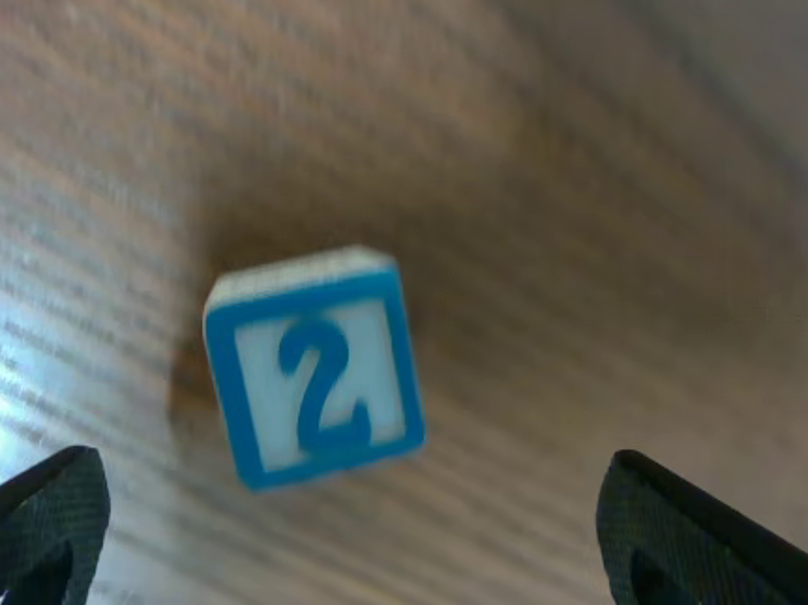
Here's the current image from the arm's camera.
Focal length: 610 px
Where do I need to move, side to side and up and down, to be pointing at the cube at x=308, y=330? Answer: 5 millimetres to the left and 24 millimetres up, then it's aligned.
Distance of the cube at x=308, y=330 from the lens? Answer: Looks like 90 millimetres.
